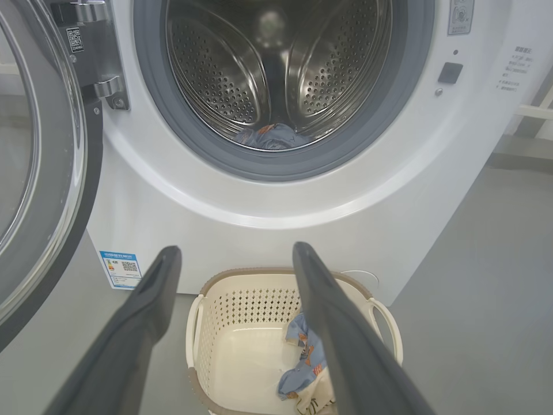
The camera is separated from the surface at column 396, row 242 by 48.6 cm.
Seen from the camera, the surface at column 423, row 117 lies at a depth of 36.5 cm.
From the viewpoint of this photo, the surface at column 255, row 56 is 57.9 cm away.
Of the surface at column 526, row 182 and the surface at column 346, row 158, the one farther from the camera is the surface at column 526, row 182.
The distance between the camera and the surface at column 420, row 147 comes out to 38.7 cm.
